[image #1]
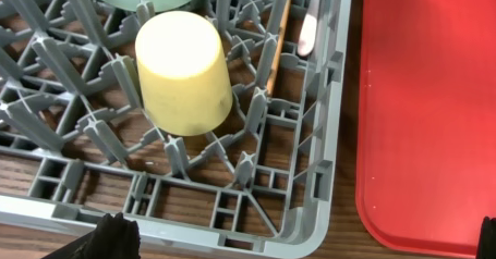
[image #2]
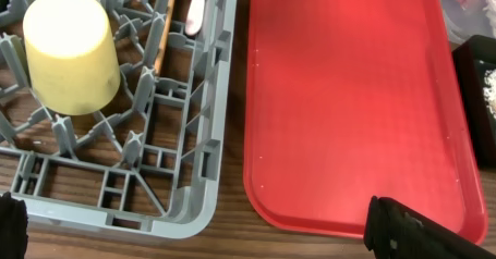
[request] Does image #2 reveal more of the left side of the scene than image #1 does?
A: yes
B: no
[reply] B
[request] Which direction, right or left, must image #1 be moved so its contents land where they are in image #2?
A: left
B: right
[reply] A
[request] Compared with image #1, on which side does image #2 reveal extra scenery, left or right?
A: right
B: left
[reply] A
